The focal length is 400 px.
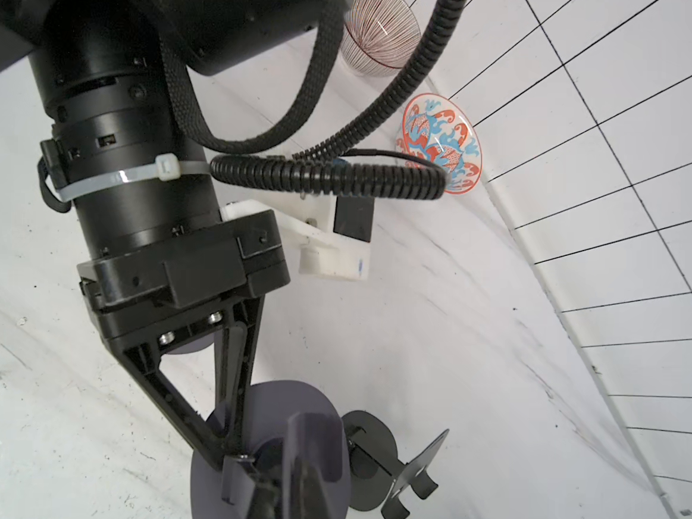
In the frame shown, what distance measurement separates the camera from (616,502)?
1.961 feet

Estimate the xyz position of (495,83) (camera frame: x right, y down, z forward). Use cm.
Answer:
(19.6, -22.2, 58.2)

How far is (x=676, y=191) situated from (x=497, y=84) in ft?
0.765

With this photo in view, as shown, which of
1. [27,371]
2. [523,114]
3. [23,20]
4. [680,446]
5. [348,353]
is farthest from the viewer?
[680,446]

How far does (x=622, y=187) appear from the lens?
1.776 ft

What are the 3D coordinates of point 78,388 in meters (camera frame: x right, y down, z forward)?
(-0.212, 0.095, 0.286)

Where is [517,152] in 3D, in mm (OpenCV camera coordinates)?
(231, -137, 601)

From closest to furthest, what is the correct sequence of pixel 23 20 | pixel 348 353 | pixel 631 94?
1. pixel 23 20
2. pixel 348 353
3. pixel 631 94

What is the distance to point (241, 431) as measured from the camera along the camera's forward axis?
0.575 ft

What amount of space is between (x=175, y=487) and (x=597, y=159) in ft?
1.891

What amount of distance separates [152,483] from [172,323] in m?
0.238

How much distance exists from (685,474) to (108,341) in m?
0.779

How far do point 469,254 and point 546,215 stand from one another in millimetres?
135

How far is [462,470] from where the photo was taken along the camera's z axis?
0.472 m

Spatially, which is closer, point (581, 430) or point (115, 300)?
point (115, 300)

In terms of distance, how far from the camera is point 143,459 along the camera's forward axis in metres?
0.301

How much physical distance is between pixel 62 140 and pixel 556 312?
67.9cm

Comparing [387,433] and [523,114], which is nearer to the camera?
[387,433]

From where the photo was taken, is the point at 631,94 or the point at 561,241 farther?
the point at 561,241

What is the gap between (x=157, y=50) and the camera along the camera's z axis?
0.434 ft

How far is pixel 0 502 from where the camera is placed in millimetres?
246

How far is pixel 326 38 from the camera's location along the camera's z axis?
5.15 inches

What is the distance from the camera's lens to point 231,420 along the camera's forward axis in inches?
6.77
